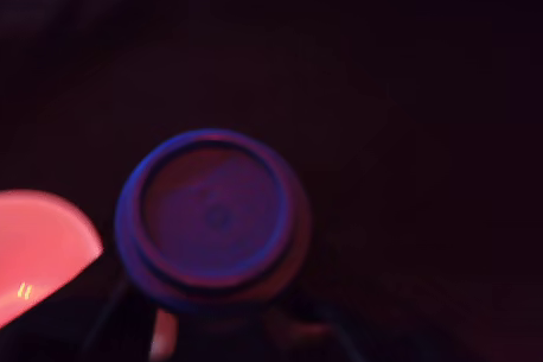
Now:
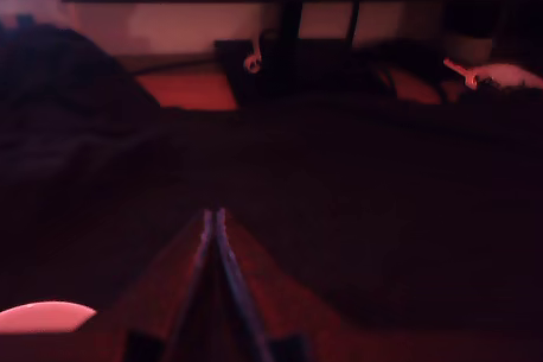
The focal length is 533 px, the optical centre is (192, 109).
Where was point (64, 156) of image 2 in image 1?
[49, 7]
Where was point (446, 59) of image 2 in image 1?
out of view
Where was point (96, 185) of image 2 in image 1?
[85, 41]
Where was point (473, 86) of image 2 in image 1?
out of view
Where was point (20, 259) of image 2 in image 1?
[4, 121]
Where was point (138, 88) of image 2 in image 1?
out of view
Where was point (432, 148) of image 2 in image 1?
[462, 11]
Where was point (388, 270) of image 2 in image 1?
[385, 149]
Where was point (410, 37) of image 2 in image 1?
out of view
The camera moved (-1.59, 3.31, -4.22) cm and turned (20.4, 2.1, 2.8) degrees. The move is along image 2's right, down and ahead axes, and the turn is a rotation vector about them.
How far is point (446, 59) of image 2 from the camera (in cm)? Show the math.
In image 1: out of view, so can't triangulate
Depth by eye ≈ 65.9 cm
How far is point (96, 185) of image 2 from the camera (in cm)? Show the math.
In image 1: (85, 41)
Lens distortion: small
Without the rotation = (85, 41) rotated by (-20.4, -2.1, -2.8) degrees = (63, 240)
Shift in y = 240 − 185 = 55 px
Pixels from centre = 240 − 109 = 131 px
Depth = (focal length × move down − pixels from centre × move ahead) ÷ shift = (533 × 3.31 − 131 × (-4.22)) ÷ 55 = (1764.23 − (-552.82)) ÷ 55 = 2317.05 ÷ 55 = 42.1 cm
